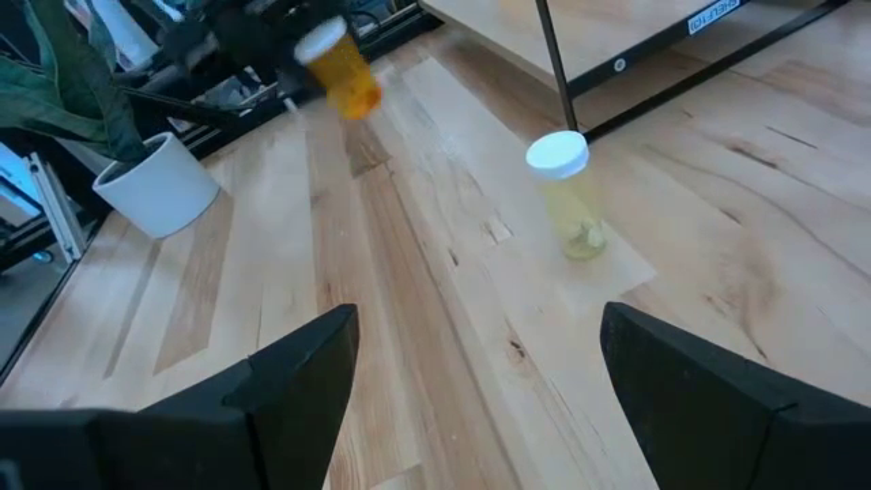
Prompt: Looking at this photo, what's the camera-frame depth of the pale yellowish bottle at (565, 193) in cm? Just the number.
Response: 20

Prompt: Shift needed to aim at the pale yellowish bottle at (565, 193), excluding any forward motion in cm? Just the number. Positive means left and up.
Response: -5, +1

